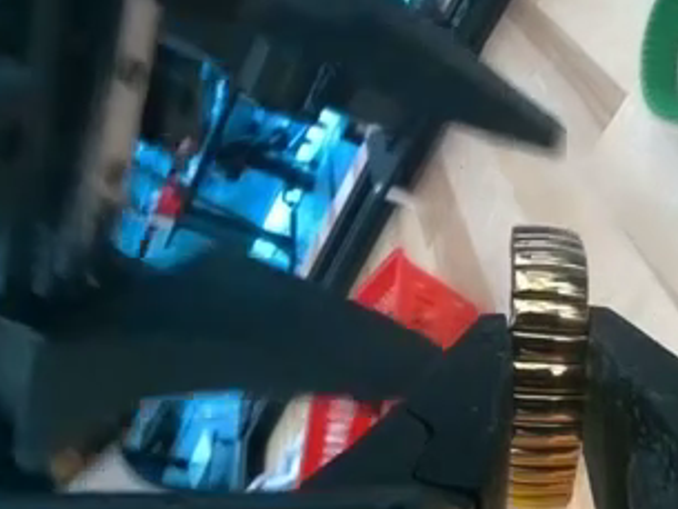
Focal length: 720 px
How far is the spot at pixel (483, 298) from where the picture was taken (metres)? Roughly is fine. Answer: ~0.40 metres
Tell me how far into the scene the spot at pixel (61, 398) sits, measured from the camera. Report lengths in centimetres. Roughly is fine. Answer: ~14 centimetres
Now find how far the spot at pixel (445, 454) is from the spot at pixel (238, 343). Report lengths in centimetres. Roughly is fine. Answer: ~8 centimetres
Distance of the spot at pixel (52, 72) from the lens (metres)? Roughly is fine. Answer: ~0.13 metres
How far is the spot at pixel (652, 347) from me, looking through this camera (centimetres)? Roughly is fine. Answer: ~9 centimetres
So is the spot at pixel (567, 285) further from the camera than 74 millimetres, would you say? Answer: Yes
